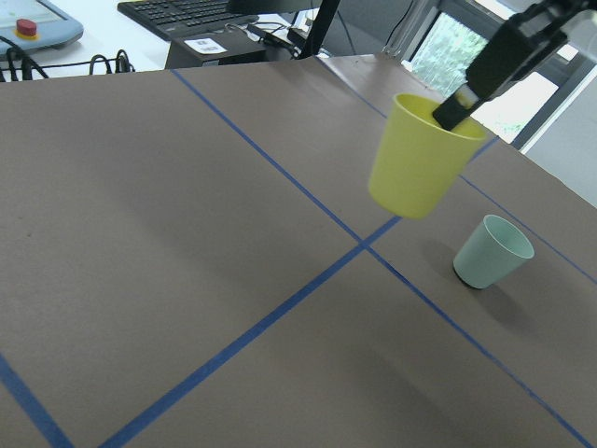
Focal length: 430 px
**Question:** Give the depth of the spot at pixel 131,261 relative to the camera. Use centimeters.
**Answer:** It's about 39.6 centimeters away.

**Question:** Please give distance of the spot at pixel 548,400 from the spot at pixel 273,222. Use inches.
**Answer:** The distance is about 15.2 inches.

